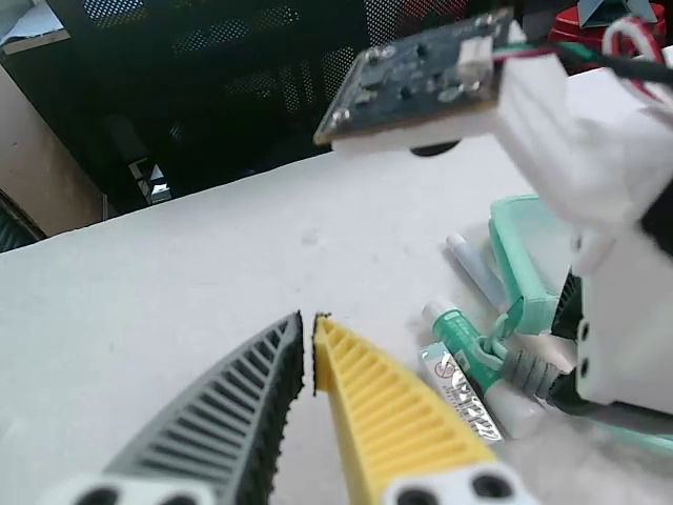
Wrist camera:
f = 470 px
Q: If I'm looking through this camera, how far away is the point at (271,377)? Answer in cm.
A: 10.7cm.
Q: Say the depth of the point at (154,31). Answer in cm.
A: 46.6cm.
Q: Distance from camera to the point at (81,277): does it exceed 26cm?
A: Yes.
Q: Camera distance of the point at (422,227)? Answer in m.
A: 0.352m.
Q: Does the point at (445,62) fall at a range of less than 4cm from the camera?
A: No.
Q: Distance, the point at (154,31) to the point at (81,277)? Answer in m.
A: 0.251m.
